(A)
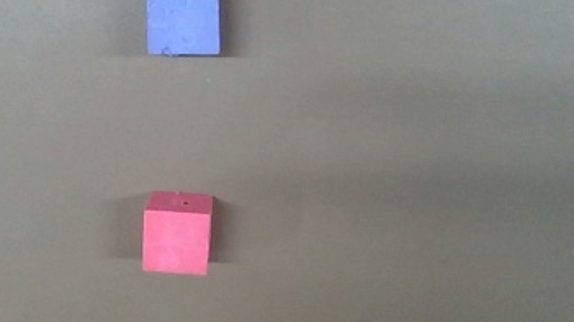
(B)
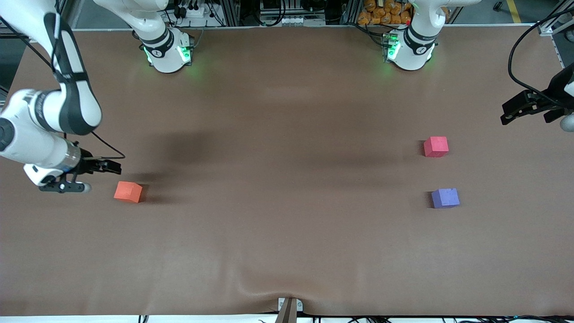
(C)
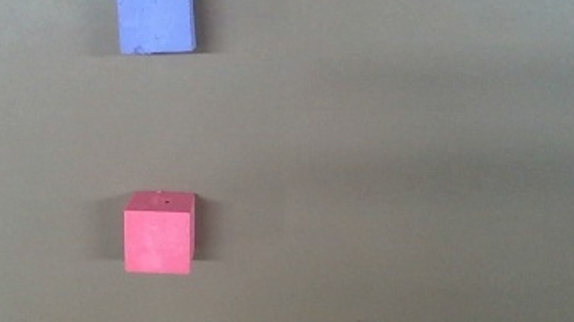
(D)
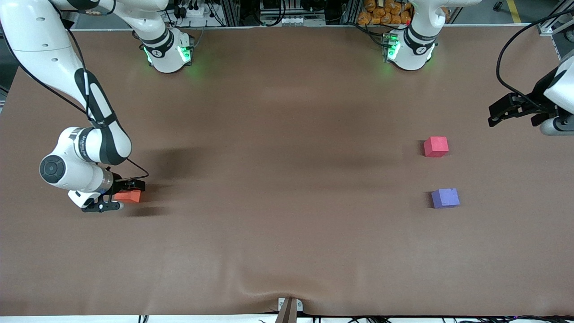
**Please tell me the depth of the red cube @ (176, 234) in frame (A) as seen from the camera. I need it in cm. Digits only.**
57.8

